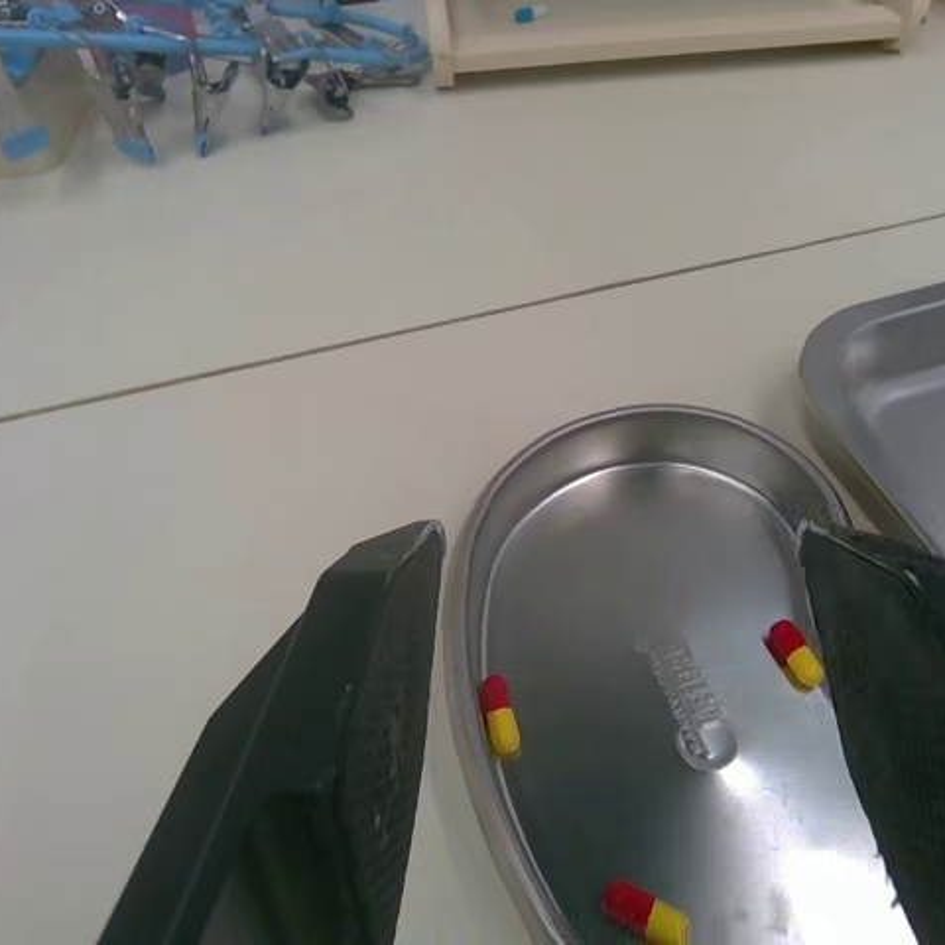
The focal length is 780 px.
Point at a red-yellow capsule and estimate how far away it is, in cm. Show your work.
Position in the image: (786, 644)
Edges: (774, 626), (816, 688)
Size in pixels = sqrt((816 - 774)^2 + (688 - 626)^2) = 75 px
Actual size ≈ 1.9 cm
Distance = focal length * actual size / size in pixels = 780 * 1.9 / 75 = 19.8 cm
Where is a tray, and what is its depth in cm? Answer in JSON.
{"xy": [625, 566], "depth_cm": 23.1}
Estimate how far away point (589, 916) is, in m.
0.169
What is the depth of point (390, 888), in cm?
7.2
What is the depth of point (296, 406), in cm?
28.4
